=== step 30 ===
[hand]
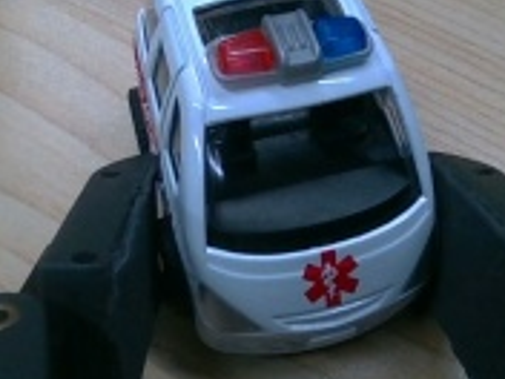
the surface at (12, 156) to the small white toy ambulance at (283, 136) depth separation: 3.5 centimeters
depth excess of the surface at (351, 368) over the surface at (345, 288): 2.2 centimeters
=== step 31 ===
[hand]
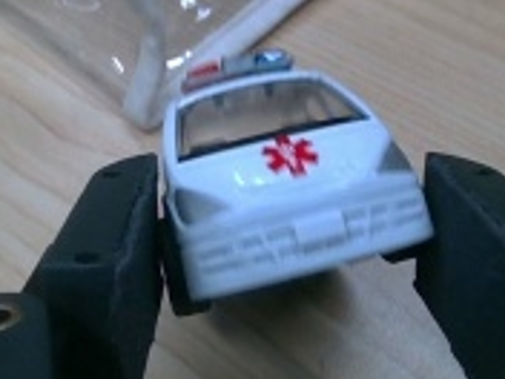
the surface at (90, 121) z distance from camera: 17.8 centimeters
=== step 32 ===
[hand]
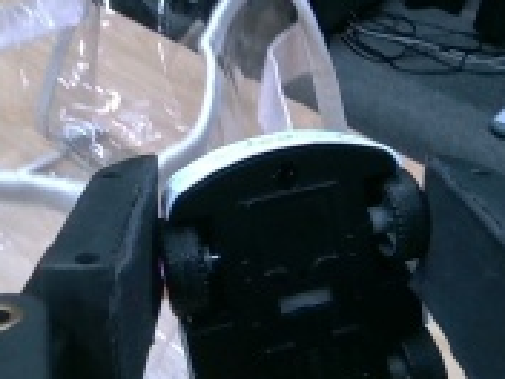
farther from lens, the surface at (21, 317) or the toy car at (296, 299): the toy car at (296, 299)
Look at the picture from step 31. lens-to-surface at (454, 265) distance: 8.6 centimeters
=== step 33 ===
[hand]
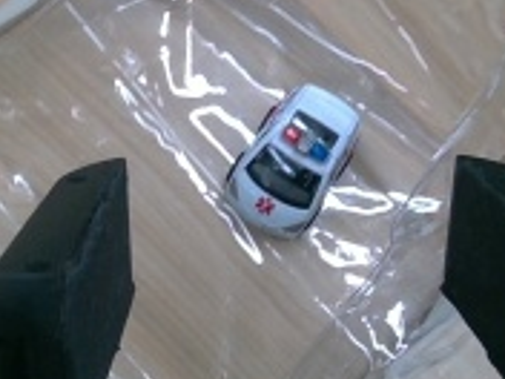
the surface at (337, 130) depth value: 25.6 centimeters
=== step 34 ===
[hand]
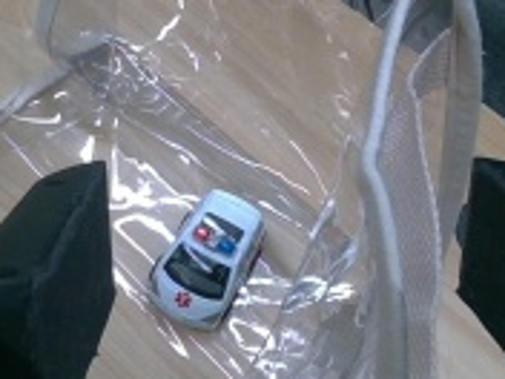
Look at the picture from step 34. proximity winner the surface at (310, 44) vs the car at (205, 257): the car at (205, 257)
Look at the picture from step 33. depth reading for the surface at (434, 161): 30.4 centimeters
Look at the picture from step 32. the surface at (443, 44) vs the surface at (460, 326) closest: the surface at (460, 326)
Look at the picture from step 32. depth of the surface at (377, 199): 10.0 centimeters
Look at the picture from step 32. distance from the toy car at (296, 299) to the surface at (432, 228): 2.3 centimeters
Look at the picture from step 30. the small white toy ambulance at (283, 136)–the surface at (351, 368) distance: 4.2 centimeters
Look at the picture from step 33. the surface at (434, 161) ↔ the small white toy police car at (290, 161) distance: 8.9 centimeters
